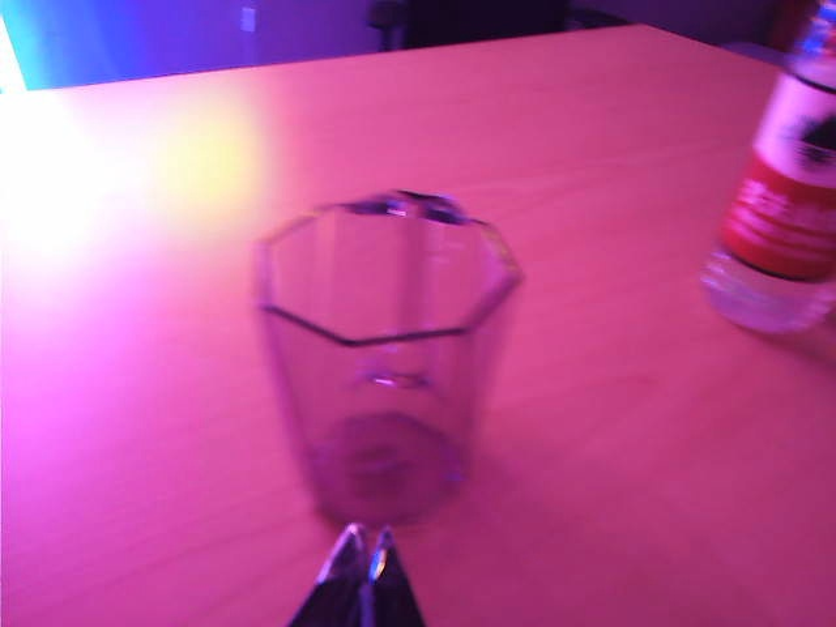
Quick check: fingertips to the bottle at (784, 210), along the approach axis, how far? ~0.211 m
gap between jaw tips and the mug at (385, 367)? ~0.067 m
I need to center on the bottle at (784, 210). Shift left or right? Right
